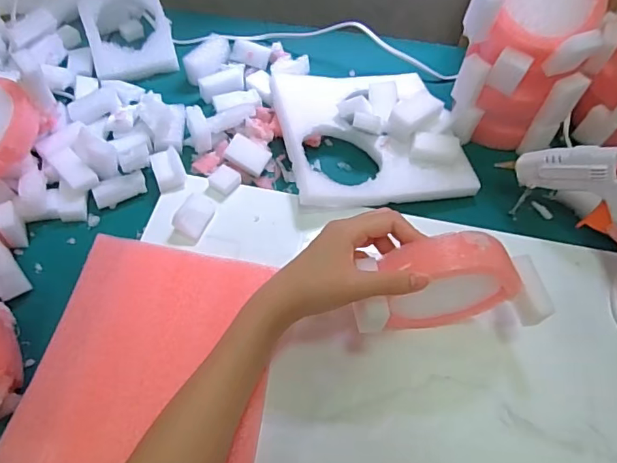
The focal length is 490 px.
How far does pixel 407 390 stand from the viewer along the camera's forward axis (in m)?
0.380

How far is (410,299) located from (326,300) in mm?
87

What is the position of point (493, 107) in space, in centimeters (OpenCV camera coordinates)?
(18.0, -12.1, 51.3)

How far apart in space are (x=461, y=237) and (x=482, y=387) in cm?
12.6

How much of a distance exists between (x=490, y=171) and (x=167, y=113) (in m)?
0.328

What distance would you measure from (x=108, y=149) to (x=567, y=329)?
43.5cm

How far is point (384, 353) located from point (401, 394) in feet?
0.112

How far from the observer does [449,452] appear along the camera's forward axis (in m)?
0.362

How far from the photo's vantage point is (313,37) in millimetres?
618

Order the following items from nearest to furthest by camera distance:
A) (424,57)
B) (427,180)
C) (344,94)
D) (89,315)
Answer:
(89,315) < (427,180) < (344,94) < (424,57)

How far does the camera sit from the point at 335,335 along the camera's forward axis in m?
0.399

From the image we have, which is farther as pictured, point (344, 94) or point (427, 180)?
point (344, 94)

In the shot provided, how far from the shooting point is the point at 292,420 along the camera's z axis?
357 mm

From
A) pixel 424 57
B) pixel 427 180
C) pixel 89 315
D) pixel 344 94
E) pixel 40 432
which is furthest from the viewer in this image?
pixel 424 57

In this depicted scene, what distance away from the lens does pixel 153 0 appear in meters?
0.603

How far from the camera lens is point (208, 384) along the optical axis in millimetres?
305

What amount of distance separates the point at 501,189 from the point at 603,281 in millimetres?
121

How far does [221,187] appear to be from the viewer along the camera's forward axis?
1.550 feet

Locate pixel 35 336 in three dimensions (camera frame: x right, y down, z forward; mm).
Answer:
(-232, 89, 395)

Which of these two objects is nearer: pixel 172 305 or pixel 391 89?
pixel 172 305

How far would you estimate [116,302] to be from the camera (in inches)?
15.35

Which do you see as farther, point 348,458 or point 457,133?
point 457,133

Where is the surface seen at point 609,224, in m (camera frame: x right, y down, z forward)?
(0.255, -0.004, 0.444)
